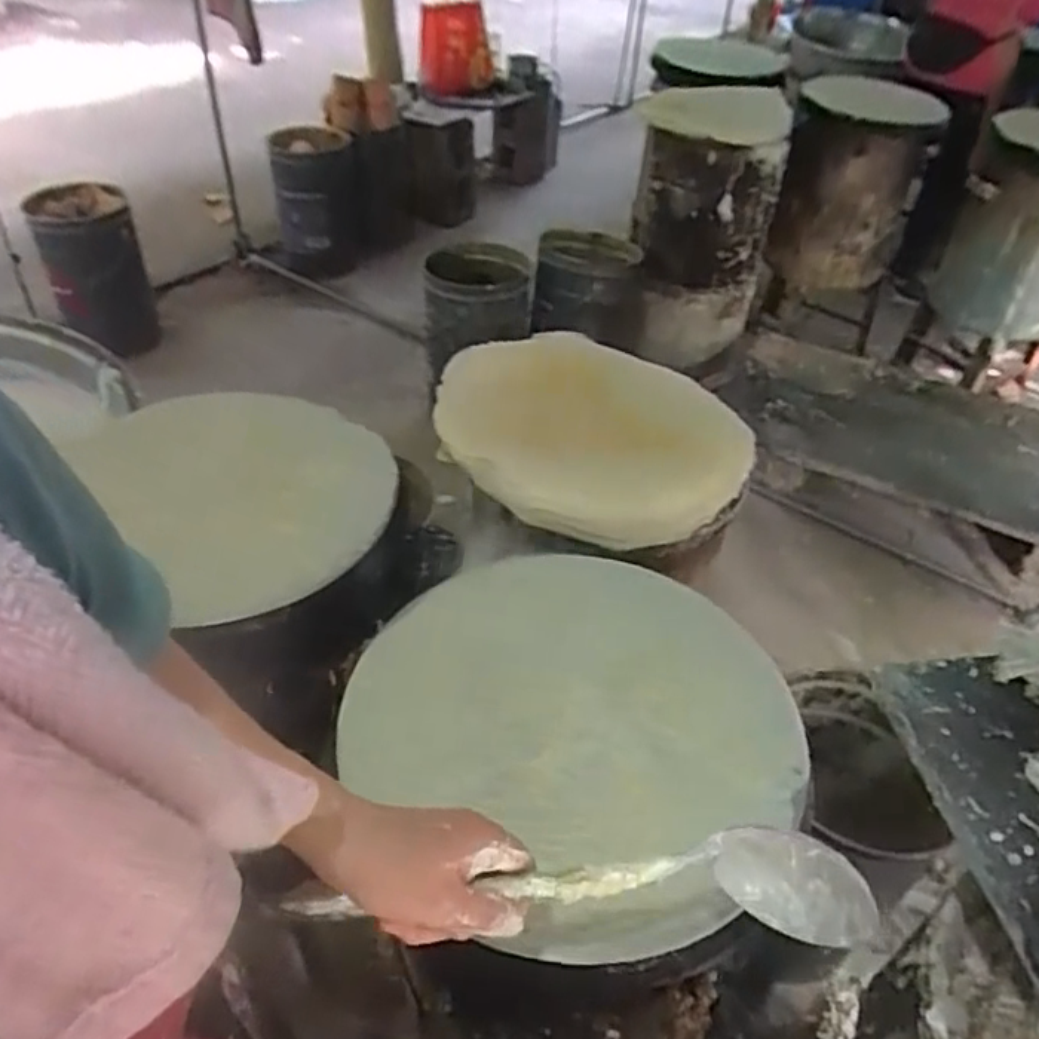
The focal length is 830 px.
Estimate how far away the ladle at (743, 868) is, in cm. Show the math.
Opposite edges: (288, 895), (877, 929)
True span ≈ 33.6 cm
Apparent span = √((877 − 288)² + (929 − 895)²) = 590 px
Distance = focal length × true span ÷ apparent span = 830 × 33.6 ÷ 590 = 47.3 cm
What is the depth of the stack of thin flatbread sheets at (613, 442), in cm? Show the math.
Opposite edges: (437, 385), (737, 500)
True span ≈ 41.1 cm
Apparent span = √((737 − 437)² + (500 − 385)²) = 321 px
Distance = focal length × true span ÷ apparent span = 830 × 41.1 ÷ 321 = 106.3 cm
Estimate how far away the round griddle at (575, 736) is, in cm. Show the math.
Opposite edges: (336, 763), (811, 763)
True span ≈ 41.2 cm
Apparent span = 811 − 336 = 475 px
Distance = focal length × true span ÷ apparent span = 830 × 41.2 ÷ 475 = 72.0 cm
